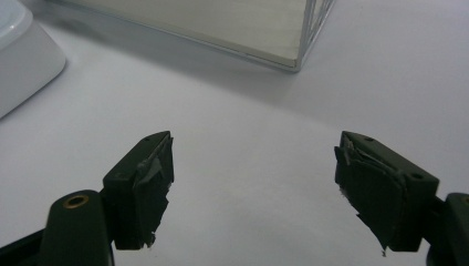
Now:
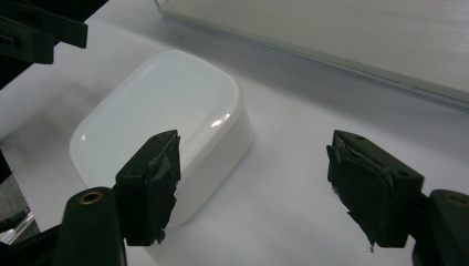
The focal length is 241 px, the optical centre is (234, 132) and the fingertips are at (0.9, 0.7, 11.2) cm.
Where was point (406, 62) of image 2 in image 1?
[241, 35]
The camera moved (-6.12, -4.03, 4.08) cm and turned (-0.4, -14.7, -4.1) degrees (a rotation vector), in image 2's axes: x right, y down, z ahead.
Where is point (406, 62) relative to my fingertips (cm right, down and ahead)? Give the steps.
In image 1: (241, 35)
Lens distortion: small
With the camera's turn undone = (241, 35) rotated by (0.4, 14.7, 4.1) degrees = (312, 32)
Disparity in x = 312 - 406 = -94 px
Pixels from centre = 312 - 234 = 78 px
Depth = (focal length * move right - pixels from centre * move ahead) / disparity = (241 * (-6.12) - 78 * 4.08) / (-94) = (-1474.92 - 318.24) / (-94) = -1793.16 / (-94) = 19.1 cm
Right of the camera ≈ 13.8 cm
Down from the camera ≈ -5.6 cm
From the fingertips = (right, down, depth) - fingertips = (13.8, -5.6, 19.1) - (0.9, 0.7, 11.2) = (12.9, -6.3, 7.9) cm
Between the fingers? no
